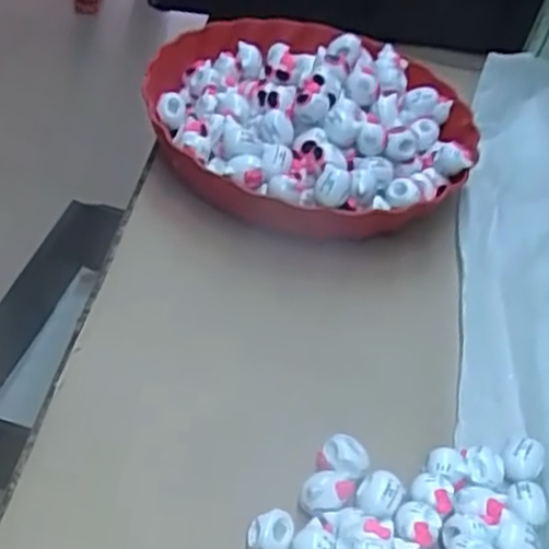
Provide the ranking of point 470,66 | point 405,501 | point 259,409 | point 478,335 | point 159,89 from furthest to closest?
1. point 470,66
2. point 159,89
3. point 478,335
4. point 259,409
5. point 405,501

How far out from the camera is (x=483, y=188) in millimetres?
601

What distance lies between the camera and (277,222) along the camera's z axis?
51.9cm

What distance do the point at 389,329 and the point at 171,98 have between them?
0.758ft

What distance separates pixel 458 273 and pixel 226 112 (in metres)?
0.19

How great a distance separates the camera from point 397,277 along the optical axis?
52.5 centimetres

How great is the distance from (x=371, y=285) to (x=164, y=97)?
204 millimetres

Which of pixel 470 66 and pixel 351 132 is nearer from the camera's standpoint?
pixel 351 132

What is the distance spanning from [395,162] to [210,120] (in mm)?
129

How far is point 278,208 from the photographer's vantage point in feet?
1.65

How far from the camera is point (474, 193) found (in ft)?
1.93

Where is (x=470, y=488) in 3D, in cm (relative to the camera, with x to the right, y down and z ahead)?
(10.0, 10.9, 38.9)

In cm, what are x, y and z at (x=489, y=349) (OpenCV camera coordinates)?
(13.2, 4.7, 48.3)

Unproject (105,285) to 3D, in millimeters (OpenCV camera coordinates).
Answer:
(-106, 7, 477)

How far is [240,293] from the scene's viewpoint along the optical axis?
49.2 cm

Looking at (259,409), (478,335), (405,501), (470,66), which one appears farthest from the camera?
(470,66)

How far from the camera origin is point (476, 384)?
0.47 meters

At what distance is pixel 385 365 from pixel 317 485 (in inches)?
4.89

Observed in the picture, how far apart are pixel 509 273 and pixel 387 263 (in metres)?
0.08

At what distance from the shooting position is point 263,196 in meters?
0.50

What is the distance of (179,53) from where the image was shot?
628 millimetres
